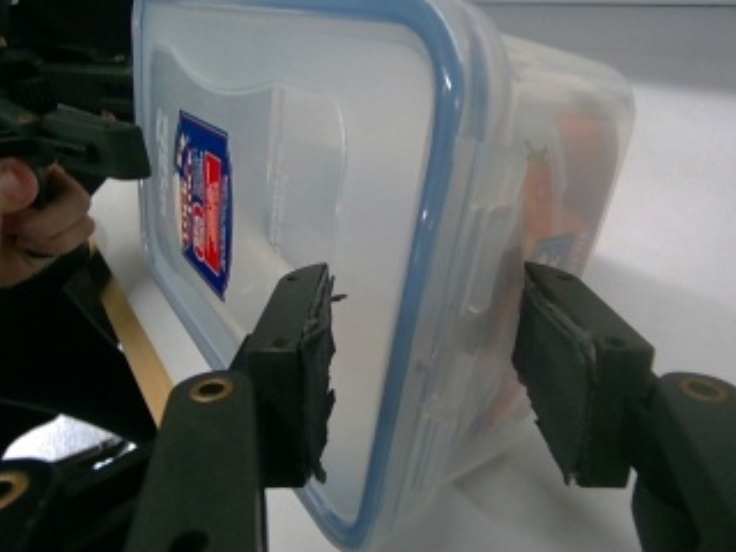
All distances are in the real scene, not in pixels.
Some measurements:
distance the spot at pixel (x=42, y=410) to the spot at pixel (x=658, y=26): 54.7 cm
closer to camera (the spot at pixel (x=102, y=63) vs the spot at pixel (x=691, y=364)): the spot at pixel (x=691, y=364)
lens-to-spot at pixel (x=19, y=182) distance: 22.9 cm
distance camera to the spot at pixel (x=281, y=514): 19.4 cm
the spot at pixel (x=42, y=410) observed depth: 46.7 cm
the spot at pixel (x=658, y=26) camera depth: 20.0 cm
